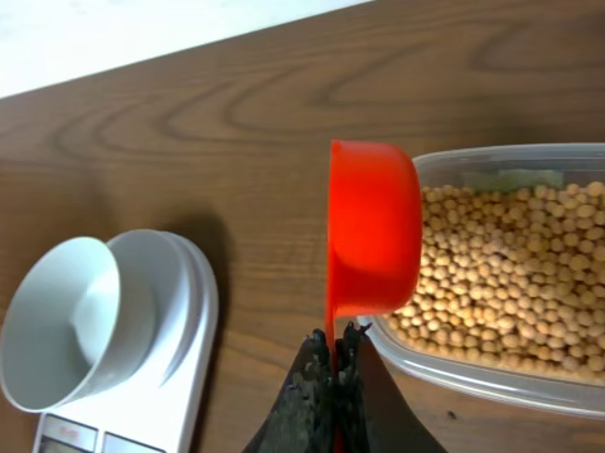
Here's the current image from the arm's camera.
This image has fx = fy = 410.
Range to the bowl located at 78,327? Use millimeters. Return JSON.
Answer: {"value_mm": 333}
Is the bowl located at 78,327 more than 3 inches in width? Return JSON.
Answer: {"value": true}
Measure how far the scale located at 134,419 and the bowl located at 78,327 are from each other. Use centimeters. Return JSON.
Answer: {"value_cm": 9.1}
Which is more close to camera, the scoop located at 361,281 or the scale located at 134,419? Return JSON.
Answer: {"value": "scoop"}
